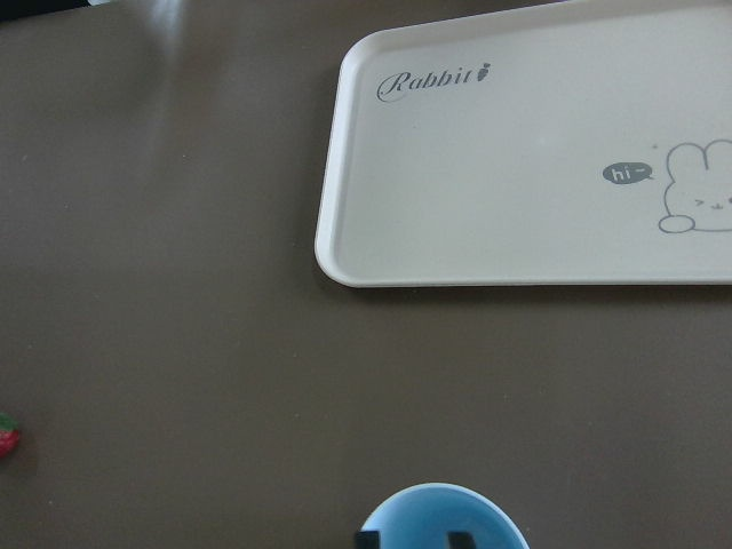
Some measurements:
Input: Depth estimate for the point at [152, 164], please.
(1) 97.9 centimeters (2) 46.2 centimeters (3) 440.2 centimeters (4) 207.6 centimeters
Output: 2
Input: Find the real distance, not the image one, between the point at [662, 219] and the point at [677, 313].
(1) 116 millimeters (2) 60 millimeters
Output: 2
